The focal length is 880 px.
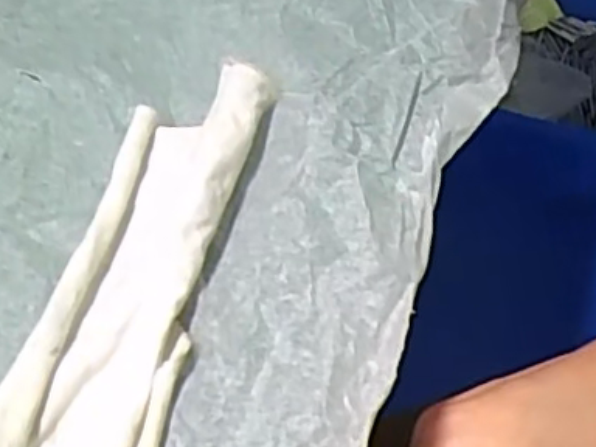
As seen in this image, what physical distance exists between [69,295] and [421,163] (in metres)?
0.094

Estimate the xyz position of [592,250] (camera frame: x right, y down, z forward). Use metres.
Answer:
(0.338, 0.031, 1.028)

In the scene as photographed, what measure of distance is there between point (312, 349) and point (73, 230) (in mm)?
73

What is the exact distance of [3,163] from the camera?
0.241 metres

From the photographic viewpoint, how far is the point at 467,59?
9.96 inches

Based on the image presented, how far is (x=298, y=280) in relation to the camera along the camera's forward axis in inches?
8.16

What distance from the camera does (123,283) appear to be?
211mm

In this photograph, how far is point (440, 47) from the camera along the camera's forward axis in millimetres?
253

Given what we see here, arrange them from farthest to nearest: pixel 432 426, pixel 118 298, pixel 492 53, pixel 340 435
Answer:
1. pixel 492 53
2. pixel 432 426
3. pixel 118 298
4. pixel 340 435

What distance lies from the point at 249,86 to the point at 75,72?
0.058 m

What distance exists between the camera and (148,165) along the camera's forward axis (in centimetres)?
23.2

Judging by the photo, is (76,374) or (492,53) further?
(492,53)

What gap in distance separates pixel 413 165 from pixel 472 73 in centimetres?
4.1

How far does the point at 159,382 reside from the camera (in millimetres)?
192

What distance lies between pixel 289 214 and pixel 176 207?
0.029 metres

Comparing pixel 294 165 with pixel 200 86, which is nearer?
pixel 294 165

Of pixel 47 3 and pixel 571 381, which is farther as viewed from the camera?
pixel 47 3

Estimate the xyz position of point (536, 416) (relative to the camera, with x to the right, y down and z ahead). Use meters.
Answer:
(0.060, 0.049, 0.226)

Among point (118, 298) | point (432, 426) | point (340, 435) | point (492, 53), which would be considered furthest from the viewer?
point (492, 53)

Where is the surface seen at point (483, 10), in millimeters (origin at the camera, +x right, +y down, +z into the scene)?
(56, -65, 267)

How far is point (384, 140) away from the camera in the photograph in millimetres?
227

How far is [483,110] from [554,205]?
776mm

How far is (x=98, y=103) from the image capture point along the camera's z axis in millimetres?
246
